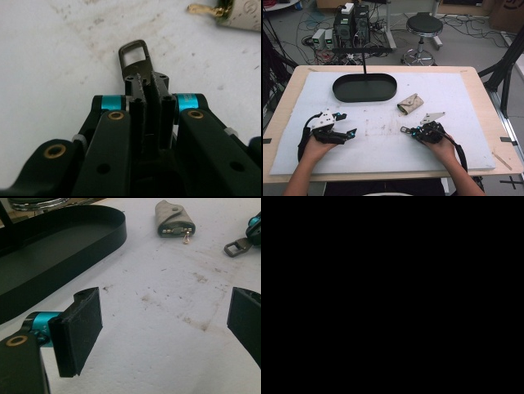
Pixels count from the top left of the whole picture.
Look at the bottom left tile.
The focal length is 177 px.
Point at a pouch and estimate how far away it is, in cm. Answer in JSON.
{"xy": [175, 219], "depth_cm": 28.4}
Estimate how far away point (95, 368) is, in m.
0.137
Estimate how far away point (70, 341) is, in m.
0.071
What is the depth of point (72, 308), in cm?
8.0
